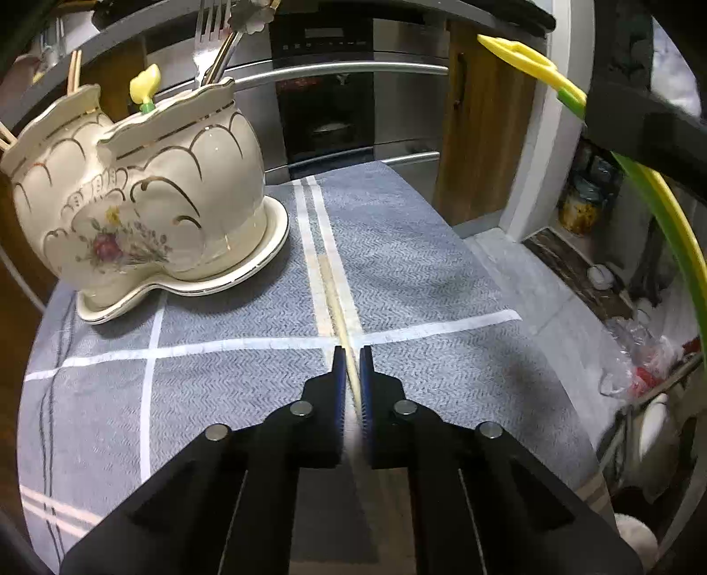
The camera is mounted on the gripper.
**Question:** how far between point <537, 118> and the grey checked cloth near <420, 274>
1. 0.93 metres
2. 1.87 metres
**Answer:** 1. 0.93 metres

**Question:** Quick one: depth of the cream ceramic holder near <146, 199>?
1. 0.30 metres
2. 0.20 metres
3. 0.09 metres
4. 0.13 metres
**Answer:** 3. 0.09 metres

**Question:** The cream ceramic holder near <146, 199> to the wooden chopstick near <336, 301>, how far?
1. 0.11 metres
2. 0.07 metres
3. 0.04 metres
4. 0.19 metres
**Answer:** 1. 0.11 metres

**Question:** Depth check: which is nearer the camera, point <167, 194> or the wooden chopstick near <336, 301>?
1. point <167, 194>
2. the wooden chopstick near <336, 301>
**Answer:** 1. point <167, 194>

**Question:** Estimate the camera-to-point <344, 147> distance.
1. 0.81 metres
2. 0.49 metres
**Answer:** 2. 0.49 metres

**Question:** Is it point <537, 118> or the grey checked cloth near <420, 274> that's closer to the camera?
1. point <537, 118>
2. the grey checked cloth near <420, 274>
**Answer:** 2. the grey checked cloth near <420, 274>

